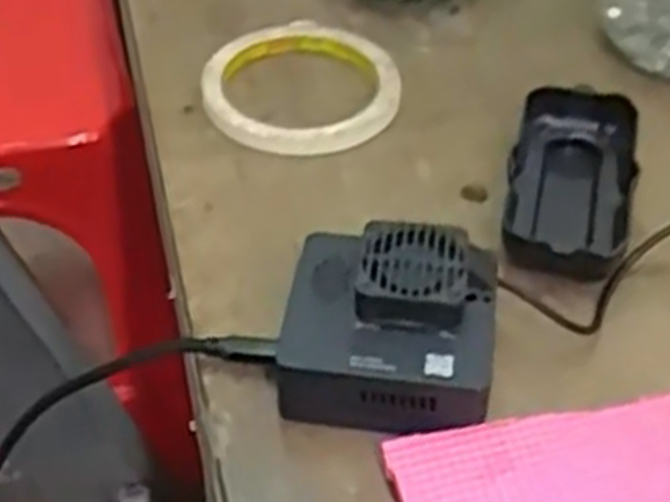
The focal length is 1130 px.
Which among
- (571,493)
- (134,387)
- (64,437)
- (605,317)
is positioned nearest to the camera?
(571,493)

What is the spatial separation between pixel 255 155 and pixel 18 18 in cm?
54.9

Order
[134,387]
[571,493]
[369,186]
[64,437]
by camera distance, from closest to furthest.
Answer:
[571,493], [369,186], [64,437], [134,387]

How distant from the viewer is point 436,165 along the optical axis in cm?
52.9

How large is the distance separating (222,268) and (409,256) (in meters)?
0.096

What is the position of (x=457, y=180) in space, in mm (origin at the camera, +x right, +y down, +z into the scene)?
(56, -33, 525)

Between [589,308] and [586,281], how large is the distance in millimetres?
13

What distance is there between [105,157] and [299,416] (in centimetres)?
57.8

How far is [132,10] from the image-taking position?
0.621m

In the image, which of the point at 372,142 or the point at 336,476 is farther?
the point at 372,142

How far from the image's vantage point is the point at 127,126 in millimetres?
922

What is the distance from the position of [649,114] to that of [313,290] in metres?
0.224

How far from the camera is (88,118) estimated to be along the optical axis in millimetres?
1078

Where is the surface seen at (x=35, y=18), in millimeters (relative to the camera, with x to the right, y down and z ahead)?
(-266, -206, 993)

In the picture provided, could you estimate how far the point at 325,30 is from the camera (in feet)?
1.948

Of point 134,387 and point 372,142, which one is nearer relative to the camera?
point 372,142

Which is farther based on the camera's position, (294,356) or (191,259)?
(191,259)

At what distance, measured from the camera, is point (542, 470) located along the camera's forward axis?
39.6 centimetres

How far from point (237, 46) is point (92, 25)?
454mm

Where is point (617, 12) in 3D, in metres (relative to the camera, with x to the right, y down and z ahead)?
(0.148, -0.126, 0.600)

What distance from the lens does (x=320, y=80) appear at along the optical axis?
571 mm

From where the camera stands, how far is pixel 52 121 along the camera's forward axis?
3.532ft

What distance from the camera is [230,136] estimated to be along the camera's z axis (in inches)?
21.16
